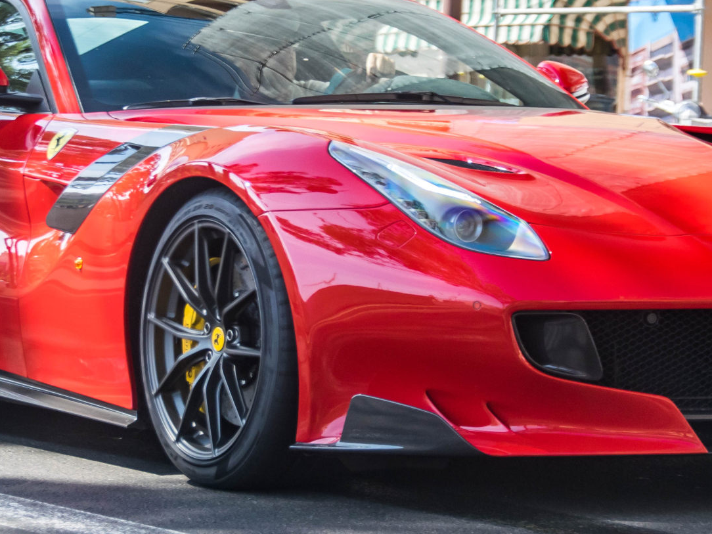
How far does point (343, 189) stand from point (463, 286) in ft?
1.37

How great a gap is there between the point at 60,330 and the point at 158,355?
0.40m

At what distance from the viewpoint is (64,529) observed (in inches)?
184

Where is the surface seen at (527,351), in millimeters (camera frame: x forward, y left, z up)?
(4617, -385, -188)

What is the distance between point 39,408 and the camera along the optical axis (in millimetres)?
6710

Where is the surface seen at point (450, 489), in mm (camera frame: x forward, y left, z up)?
(5194, -239, -560)

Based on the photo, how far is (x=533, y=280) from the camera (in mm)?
4596

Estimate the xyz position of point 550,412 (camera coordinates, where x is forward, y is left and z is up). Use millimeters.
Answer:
(4645, -438, -328)

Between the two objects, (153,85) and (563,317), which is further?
(153,85)

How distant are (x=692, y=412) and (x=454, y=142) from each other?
0.90 m

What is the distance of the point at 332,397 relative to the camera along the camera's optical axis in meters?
4.78

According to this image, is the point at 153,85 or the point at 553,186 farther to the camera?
the point at 153,85

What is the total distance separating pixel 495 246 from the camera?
4.65 meters

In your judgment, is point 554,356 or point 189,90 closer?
point 554,356

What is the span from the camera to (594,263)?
4.66 metres

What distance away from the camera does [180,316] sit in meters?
5.24

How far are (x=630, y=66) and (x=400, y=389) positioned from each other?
2072cm

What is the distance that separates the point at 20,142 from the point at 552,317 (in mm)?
1876

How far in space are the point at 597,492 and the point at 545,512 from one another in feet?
1.02

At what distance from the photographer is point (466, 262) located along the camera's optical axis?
4617 mm

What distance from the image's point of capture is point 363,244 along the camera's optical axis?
187 inches
